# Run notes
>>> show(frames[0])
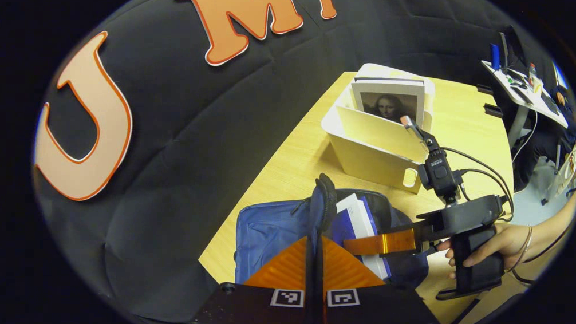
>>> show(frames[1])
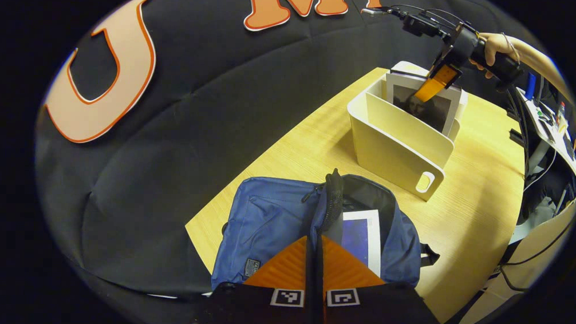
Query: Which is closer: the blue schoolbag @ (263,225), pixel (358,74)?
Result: the blue schoolbag @ (263,225)
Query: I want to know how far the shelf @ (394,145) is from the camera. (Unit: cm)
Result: 30 centimeters
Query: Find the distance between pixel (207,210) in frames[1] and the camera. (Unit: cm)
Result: 52 centimeters
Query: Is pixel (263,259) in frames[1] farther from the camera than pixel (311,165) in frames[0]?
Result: nope
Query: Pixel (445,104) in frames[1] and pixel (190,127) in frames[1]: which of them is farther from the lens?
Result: pixel (190,127) in frames[1]
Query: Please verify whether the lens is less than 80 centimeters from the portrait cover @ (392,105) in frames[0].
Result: yep
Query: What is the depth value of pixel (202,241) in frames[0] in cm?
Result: 49 centimeters
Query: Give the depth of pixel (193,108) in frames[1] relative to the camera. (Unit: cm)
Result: 33 centimeters
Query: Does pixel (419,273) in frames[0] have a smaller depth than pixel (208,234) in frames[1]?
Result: yep
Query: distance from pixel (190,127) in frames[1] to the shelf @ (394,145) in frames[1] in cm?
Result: 42 centimeters
